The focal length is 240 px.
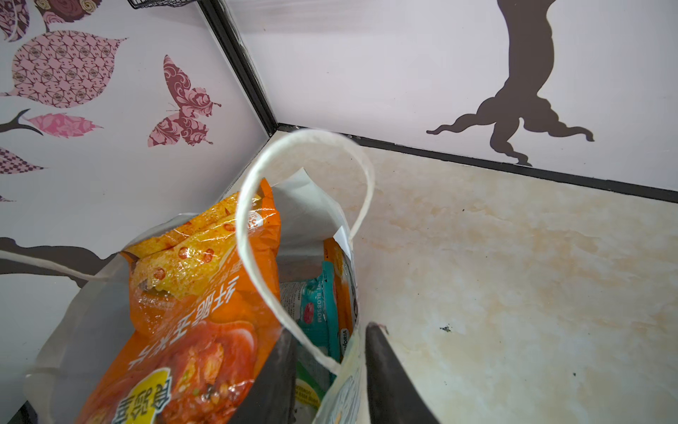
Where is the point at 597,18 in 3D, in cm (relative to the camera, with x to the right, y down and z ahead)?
(33.4, -21.2, 29.4)

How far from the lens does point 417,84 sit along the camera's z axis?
0.456 metres

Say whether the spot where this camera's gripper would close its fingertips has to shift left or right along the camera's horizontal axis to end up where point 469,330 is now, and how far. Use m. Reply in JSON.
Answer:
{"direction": "right", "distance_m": 0.193}

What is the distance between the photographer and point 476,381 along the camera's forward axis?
294 millimetres

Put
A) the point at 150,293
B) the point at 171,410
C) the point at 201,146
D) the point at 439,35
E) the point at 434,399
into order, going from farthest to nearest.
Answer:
1. the point at 201,146
2. the point at 439,35
3. the point at 434,399
4. the point at 150,293
5. the point at 171,410

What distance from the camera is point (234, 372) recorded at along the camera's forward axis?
0.103 metres

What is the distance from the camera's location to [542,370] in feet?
0.930

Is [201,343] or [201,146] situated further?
[201,146]

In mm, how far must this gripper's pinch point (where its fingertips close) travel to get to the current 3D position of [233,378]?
46

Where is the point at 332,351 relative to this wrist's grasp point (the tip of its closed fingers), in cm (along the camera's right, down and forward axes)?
(0.4, 7.8, 12.2)

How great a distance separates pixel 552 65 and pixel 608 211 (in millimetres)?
223

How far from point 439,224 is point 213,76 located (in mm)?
589

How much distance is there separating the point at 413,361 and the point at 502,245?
216 mm

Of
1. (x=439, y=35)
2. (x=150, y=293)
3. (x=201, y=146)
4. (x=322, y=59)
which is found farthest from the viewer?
(x=201, y=146)

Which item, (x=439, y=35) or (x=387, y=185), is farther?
(x=387, y=185)

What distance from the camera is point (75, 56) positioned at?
1.244ft

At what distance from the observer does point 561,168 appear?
42.9cm

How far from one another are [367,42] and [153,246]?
0.456 meters

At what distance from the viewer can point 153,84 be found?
47.6cm

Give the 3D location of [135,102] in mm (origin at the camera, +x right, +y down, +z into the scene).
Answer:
(-374, -177, 459)

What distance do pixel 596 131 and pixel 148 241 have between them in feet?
2.000

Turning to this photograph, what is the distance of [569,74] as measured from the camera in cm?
34.3

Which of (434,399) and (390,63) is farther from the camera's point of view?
(390,63)

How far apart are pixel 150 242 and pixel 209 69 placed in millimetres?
511

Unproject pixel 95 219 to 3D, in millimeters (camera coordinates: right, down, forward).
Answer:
(-445, 34, 453)

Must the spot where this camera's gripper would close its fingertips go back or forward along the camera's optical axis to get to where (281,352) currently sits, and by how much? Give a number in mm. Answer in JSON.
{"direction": "back", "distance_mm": 17}

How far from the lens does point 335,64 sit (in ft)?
1.662
